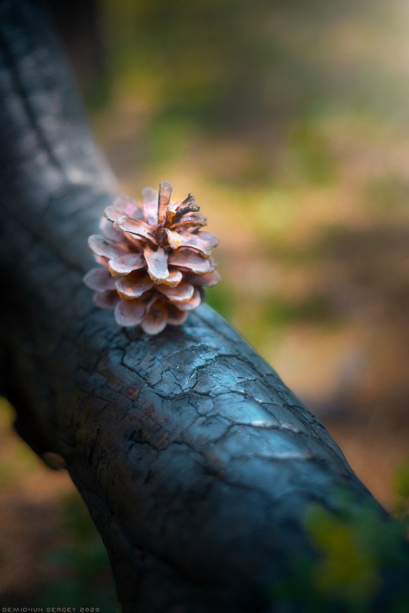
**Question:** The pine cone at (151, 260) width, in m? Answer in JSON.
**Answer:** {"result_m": 0.048}

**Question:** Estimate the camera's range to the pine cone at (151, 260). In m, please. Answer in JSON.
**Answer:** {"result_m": 0.254}

